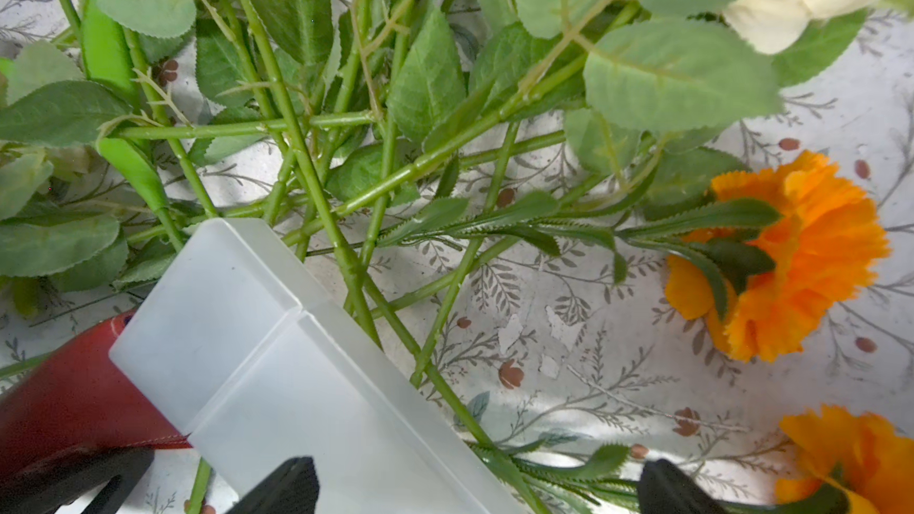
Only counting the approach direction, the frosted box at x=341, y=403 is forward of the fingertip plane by 27 millimeters.
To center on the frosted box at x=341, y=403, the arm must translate left.
